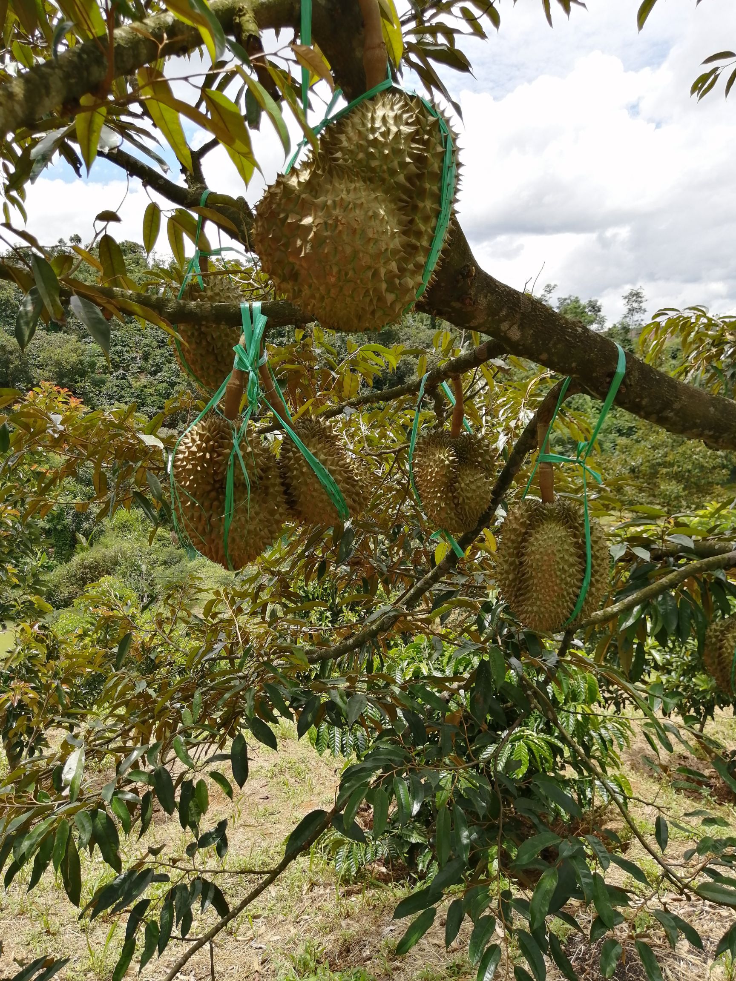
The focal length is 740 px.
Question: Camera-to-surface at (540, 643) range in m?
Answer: 1.51

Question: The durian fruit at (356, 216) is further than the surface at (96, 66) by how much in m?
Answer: 0.20

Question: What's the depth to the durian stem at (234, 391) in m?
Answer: 1.10

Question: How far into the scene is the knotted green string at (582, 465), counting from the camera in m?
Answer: 1.21

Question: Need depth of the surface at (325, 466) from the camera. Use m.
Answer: 1.26

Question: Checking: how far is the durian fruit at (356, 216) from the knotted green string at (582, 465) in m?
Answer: 0.58

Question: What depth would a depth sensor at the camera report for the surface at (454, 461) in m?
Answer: 1.47

